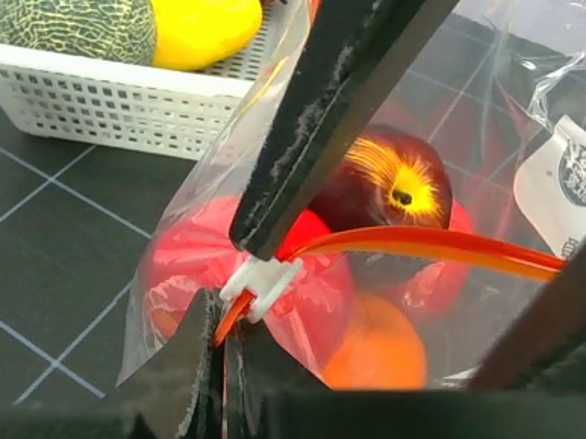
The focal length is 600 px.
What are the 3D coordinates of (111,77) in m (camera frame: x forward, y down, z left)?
(0.356, -0.086, 0.111)

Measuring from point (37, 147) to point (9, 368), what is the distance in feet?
0.62

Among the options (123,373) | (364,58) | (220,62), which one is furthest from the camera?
(220,62)

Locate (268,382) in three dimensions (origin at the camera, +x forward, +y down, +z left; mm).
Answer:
(84, 23, 4)

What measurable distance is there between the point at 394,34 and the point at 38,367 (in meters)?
0.32

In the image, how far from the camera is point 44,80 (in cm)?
38.6

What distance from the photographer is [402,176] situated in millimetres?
244

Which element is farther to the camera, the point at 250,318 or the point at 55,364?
the point at 55,364

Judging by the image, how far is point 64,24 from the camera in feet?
1.21

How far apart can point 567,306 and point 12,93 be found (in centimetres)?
40.3

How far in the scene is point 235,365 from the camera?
0.09m

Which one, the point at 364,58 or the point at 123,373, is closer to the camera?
the point at 364,58

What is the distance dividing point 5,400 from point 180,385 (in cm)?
28.6

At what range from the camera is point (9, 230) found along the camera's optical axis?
1.285 ft

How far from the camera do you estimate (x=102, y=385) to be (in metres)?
0.33

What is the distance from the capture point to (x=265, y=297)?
0.11m

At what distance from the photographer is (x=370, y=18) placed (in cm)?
7.6

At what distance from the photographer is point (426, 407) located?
36 millimetres

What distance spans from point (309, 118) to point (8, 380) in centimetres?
30.7

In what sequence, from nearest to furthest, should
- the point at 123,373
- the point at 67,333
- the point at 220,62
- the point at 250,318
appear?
the point at 250,318 → the point at 123,373 → the point at 67,333 → the point at 220,62

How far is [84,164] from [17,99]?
0.220 ft

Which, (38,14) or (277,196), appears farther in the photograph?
(38,14)

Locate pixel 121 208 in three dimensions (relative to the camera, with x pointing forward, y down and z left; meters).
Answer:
(0.421, -0.008, 0.124)
